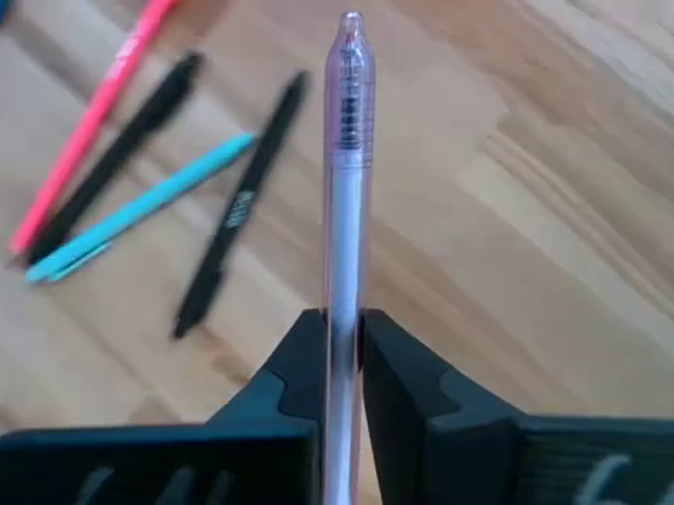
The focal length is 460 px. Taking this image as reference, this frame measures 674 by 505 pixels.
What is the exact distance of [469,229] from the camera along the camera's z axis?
0.21m

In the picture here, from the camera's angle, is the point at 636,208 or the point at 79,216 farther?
the point at 79,216

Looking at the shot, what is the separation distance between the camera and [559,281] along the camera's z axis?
0.21 metres

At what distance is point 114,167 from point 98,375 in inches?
4.38

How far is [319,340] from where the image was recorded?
88 millimetres

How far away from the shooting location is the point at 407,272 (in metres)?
0.22

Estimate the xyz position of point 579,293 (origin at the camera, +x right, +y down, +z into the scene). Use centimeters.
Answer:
(10.7, 1.8, 20.9)

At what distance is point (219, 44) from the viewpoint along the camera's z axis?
223 millimetres

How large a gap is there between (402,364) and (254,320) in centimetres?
15.6

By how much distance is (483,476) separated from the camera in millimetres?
51

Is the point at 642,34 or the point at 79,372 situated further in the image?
the point at 79,372

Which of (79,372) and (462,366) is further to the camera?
(79,372)

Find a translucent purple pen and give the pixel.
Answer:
[347,156]

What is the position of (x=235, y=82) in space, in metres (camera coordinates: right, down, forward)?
(-0.051, -0.084, 0.223)

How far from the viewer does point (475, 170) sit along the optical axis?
0.21 m

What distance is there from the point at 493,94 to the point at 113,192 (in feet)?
0.63

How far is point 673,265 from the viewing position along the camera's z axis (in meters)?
0.20

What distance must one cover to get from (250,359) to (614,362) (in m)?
0.17
